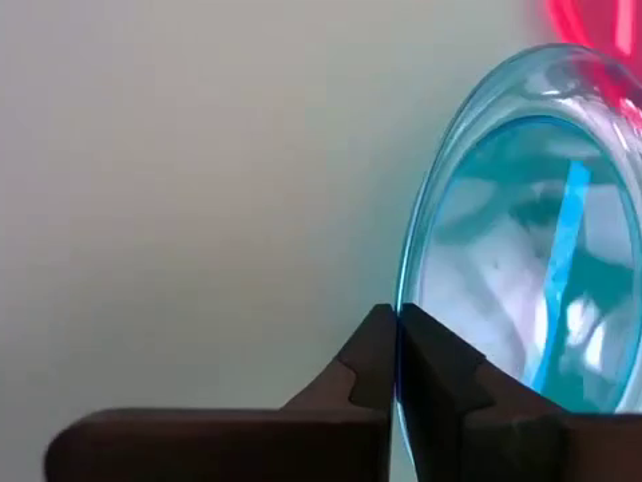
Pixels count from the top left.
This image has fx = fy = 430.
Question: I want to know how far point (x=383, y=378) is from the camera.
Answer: 6.7 cm

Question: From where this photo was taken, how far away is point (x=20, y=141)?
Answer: 8.7 cm

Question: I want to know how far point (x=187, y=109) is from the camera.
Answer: 10.1 cm

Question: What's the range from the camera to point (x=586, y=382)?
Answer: 15.1 cm

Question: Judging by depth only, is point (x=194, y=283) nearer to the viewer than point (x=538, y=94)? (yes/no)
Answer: Yes

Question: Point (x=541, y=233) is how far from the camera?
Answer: 14.4 cm

